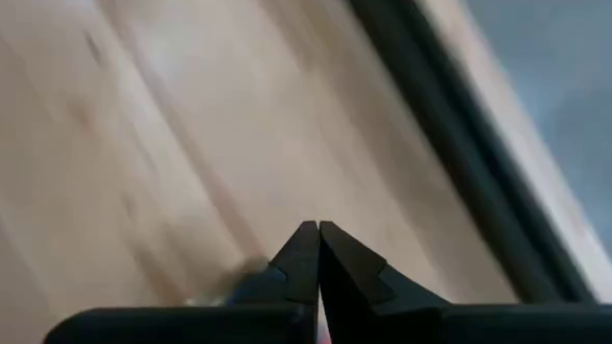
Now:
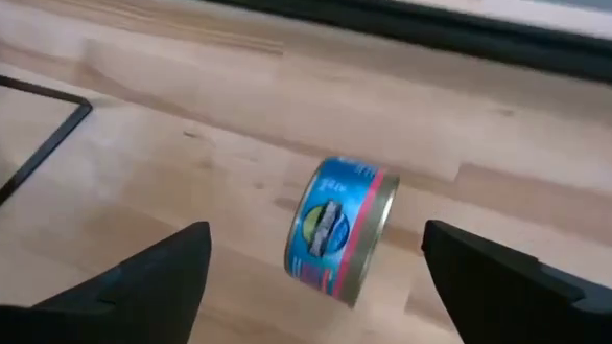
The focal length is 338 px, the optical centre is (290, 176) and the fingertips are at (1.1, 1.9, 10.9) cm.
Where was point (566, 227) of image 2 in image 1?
out of view
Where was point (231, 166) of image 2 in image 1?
[114, 144]
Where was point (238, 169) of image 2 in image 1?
[120, 157]
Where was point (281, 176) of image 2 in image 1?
[167, 216]
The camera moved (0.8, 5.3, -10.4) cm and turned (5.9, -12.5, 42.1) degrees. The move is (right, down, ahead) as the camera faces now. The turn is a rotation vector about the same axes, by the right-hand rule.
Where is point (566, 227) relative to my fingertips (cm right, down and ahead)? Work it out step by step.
Match in image 1: out of view, so can't triangulate
Estimated depth ≈ 22.0 cm
Right of the camera ≈ 18.2 cm
Down from the camera ≈ 3.3 cm
From the fingertips = (right, down, depth) - fingertips = (18.2, 3.3, 22.0) - (1.1, 1.9, 10.9) = (17.1, 1.4, 11.1) cm
Is that point where the fingertips would close? no
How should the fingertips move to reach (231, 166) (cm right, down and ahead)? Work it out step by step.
Match in image 1: (114, 144)
Lens distortion: small
Corrected for the turn = (114, 144) rotated by (-5.9, 12.5, -42.1) degrees = (226, 270)
Disparity in y = 270 - 166 = 104 px
Pixels from centre = 270 - 176 = 94 px
Depth = (focal length × move down - pixels from centre × move ahead) / disparity = (338 × 5.3 - 94 × (-10.4)) / 104 = (1791.4 - (-977.6)) / 104 = 2769 / 104 = 26.6 cm
Right of the camera = (x - centre x) × depth / focal length = (231 - 290) × 26.6 / 338 = -4.6 cm
Down from the camera = (y - centre y) × depth / focal length = (166 - 176) × 26.6 / 338 = -0.8 cm
From the fingertips = (right, down, depth) - fingertips = (-4.6, -0.8, 26.6) - (1.1, 1.9, 10.9) = (-5.7, -2.7, 15.7) cm
Is that point where the fingertips would close? no
